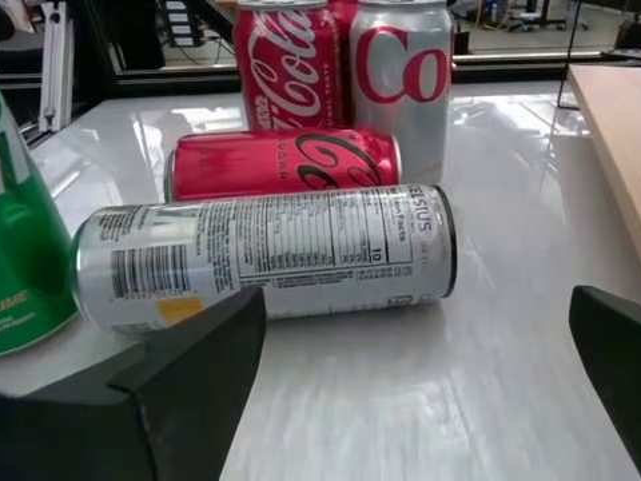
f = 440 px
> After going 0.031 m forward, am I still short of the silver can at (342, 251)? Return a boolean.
true
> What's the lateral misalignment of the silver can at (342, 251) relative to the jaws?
left by 0.024 m
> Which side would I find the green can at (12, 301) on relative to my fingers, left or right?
left
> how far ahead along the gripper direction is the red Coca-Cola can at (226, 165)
about 0.126 m
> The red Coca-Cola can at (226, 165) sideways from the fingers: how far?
left by 0.087 m
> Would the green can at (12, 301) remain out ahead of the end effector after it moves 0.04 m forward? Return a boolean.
true
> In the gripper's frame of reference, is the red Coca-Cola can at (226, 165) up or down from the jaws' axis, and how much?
up by 0.014 m
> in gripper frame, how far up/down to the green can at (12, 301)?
down by 0.029 m
